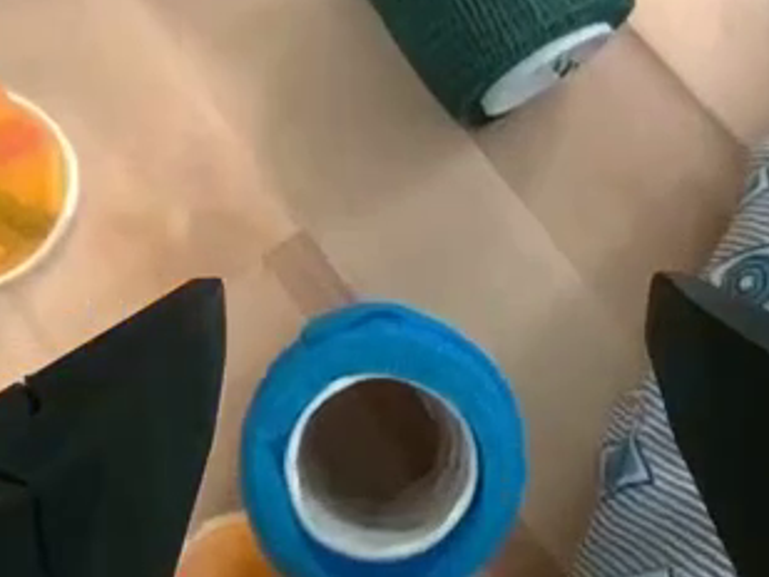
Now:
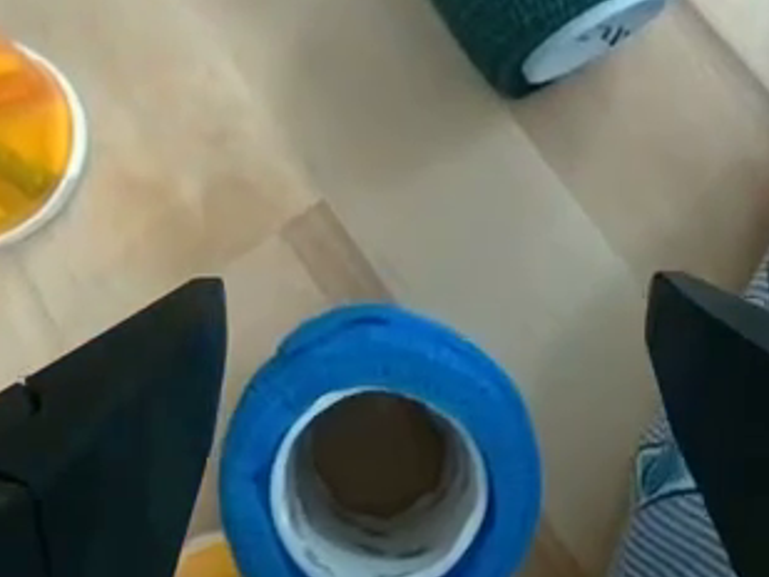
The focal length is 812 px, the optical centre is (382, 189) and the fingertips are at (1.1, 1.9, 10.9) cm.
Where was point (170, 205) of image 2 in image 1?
[159, 238]
